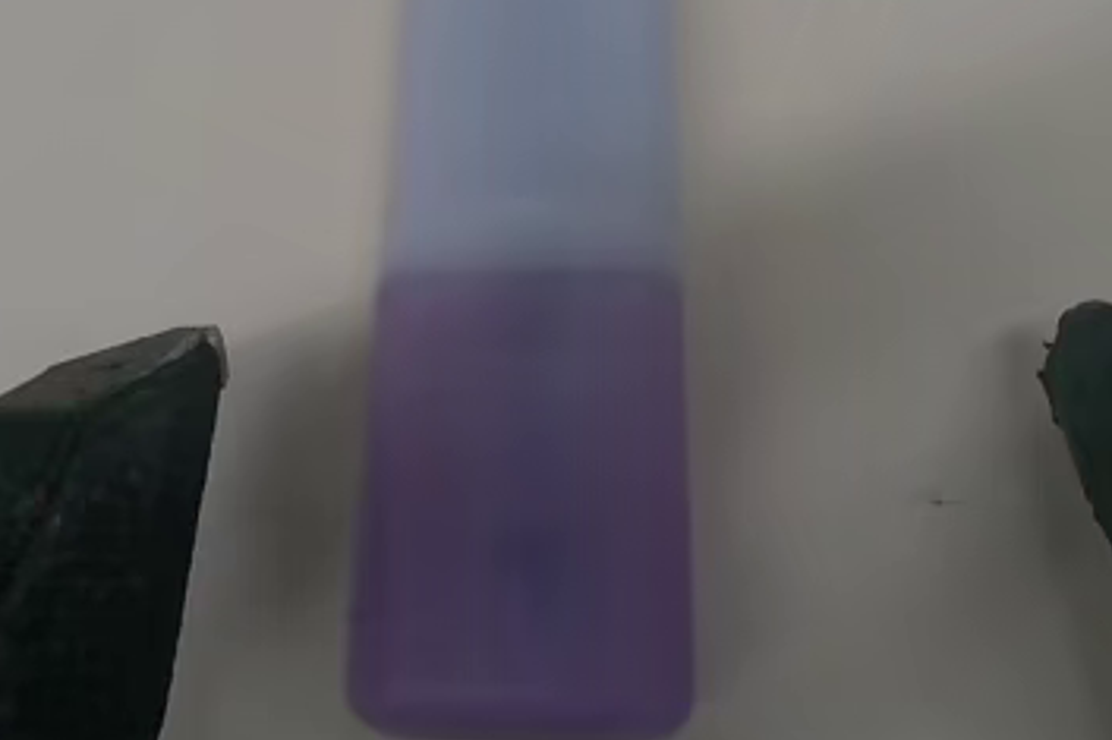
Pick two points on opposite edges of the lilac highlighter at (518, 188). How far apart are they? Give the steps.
True size ≈ 2.4 cm
Edges: (395, 188), (675, 188)
Size in pixels = 675 - 395 = 280 px
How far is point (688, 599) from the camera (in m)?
0.093
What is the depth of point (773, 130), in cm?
12.0
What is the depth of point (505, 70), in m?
0.110
